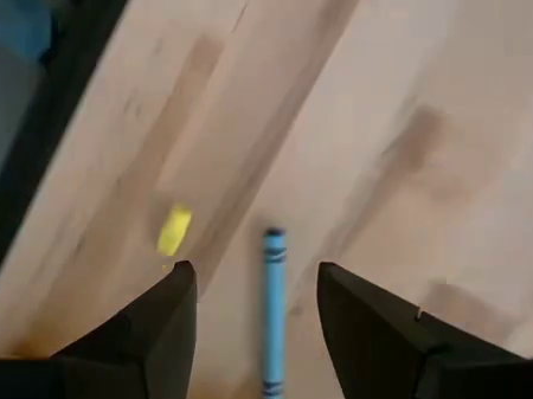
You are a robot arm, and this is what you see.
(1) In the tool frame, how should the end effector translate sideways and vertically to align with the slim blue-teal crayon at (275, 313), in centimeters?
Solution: To center the slim blue-teal crayon at (275, 313) on the tool axis, the gripper moves 1.1 centimeters right and 4.6 centimeters down.
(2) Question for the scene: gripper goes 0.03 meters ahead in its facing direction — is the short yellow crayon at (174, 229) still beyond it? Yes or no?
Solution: Yes.
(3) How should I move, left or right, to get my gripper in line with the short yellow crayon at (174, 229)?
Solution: From the hand's current position, the short yellow crayon at (174, 229) is to the left.
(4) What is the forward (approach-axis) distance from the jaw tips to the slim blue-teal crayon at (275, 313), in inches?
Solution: The slim blue-teal crayon at (275, 313) lies ahead of the gripper tips, along the gripper axis, by 1.9 inches.
